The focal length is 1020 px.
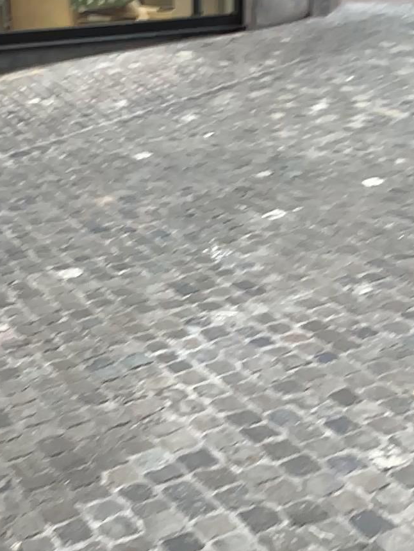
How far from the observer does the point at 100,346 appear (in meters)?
3.48

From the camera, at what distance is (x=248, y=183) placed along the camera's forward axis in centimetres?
505

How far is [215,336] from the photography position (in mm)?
3461

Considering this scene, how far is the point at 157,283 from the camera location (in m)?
3.98

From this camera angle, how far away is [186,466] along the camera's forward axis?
2700mm

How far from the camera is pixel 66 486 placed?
105 inches

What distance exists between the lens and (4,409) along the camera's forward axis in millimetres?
3103

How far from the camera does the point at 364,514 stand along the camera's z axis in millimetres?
2423

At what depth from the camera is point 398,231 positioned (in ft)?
14.0

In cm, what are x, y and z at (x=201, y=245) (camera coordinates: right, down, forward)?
(-2, -12, 434)
